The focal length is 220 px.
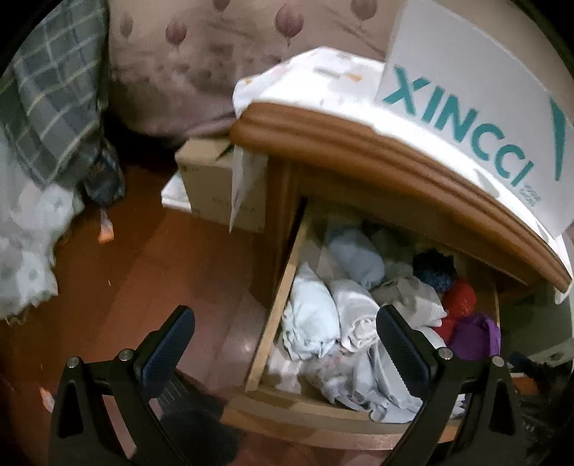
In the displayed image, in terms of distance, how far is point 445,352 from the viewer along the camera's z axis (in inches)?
2.38

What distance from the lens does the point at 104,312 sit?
45.7 centimetres

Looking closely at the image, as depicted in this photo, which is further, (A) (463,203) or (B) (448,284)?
(B) (448,284)

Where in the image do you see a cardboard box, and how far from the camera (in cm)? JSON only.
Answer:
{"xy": [215, 189], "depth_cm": 53.0}

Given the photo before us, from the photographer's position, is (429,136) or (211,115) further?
(211,115)

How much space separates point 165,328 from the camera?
0.256ft

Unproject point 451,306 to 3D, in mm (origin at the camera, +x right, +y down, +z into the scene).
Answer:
(255, 98, 262)

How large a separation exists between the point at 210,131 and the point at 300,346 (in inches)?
21.02

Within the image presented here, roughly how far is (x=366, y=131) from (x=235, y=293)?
1.660 feet

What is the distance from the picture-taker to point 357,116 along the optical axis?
0.131m

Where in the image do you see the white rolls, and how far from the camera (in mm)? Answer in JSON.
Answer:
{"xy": [353, 308], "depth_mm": 233}

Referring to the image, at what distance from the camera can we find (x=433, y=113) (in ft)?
0.399

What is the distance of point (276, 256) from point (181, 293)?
358 millimetres

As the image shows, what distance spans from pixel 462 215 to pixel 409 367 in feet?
0.401

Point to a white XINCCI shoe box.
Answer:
(477,89)

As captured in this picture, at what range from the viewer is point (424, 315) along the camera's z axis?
215mm

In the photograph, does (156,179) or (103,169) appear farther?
(156,179)

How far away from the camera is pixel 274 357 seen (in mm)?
248

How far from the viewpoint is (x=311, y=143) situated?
0.129 meters

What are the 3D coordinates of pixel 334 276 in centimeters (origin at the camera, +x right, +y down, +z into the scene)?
(7.1, 4.8, 31.5)
